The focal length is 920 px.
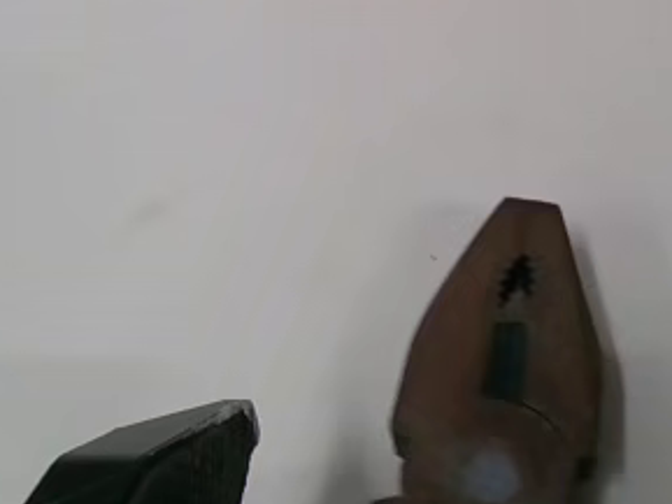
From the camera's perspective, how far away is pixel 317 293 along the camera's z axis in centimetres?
14.5

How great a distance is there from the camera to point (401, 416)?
0.394 ft

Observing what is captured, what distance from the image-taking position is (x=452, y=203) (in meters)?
0.153

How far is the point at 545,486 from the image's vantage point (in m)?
0.110

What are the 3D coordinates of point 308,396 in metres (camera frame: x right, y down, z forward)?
(-0.004, 0.021, 0.134)

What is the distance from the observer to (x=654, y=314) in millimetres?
134

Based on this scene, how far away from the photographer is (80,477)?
75 millimetres

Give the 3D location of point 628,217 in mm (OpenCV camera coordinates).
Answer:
(48, -6, 147)

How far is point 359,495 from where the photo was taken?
0.123 meters

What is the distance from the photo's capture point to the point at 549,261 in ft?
0.432

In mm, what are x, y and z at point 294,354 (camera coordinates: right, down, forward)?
(-6, 15, 139)

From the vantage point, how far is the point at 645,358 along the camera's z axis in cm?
13.0
